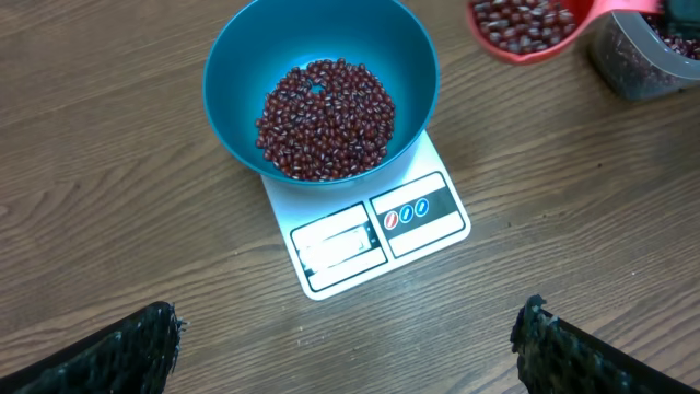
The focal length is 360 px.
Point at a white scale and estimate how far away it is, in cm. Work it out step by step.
Location: (361, 228)
Edges: (285, 241), (450, 179)
Apparent size = √((450 - 285)² + (241 - 179)²) = 176 px
True size ≈ 15.1 cm
Distance from the camera = focal length · true size / apparent size = 360 · 15.1 / 176 = 30.9 cm
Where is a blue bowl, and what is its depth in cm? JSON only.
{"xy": [286, 33], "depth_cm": 29.9}
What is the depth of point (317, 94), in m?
0.313
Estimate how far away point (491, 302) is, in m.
0.298
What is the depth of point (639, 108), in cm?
34.6
